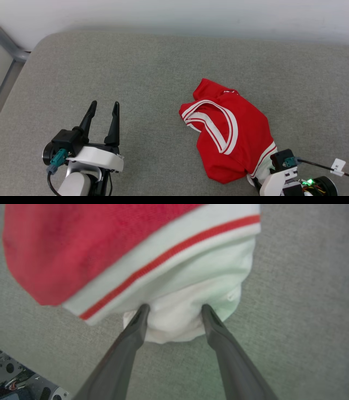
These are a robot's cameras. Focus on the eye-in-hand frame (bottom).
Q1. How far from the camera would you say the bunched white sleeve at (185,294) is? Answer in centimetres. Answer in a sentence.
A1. Its depth is about 9.3 centimetres.

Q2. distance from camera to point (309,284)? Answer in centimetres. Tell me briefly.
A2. Estimated at 9.3 centimetres.

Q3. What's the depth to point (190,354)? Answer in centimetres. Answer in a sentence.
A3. I'd estimate 9.8 centimetres.

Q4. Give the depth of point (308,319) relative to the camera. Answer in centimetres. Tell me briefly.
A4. Estimated at 9.3 centimetres.

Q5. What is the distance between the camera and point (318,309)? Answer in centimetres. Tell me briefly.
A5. Approximately 9.3 centimetres.

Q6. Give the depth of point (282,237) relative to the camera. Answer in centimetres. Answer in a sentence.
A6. The depth is 9.5 centimetres.

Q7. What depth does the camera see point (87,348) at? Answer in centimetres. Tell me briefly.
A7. Roughly 10.4 centimetres from the viewpoint.

